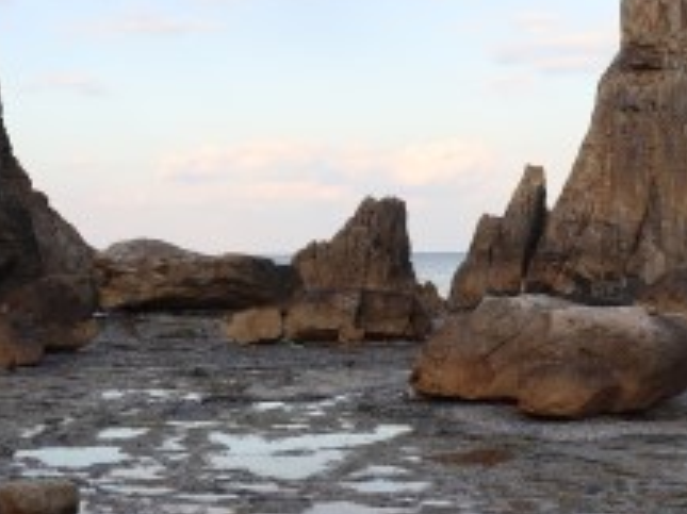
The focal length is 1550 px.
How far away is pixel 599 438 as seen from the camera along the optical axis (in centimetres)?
1247

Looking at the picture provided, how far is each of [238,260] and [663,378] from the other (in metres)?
18.6

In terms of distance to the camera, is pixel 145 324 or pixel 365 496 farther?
pixel 145 324

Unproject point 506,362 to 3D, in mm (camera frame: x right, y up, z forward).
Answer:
(1487, -975, 14543)

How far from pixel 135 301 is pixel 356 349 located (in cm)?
1007

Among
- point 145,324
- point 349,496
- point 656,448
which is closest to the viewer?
point 349,496

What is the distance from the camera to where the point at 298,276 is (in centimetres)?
3452

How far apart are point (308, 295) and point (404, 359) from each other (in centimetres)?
529

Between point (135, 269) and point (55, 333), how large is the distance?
10024 millimetres

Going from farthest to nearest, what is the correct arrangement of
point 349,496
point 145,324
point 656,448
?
1. point 145,324
2. point 656,448
3. point 349,496

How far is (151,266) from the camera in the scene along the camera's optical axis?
3194cm

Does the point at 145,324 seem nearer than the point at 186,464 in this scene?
No

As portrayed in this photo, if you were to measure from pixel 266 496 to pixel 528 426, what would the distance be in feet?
13.2

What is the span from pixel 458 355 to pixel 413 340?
10.2 m

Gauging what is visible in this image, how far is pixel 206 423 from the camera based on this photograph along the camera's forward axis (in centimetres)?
1376

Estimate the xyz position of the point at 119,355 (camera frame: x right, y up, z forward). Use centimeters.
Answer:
(-315, -140, 2162)

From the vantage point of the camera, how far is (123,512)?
9.08 meters

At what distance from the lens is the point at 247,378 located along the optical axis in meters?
18.3

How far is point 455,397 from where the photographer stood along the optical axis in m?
15.0

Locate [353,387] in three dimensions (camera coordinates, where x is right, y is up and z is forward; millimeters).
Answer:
(94, -1436, 17045)

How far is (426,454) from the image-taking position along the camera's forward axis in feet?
38.2

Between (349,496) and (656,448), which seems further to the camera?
(656,448)

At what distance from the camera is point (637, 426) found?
520 inches
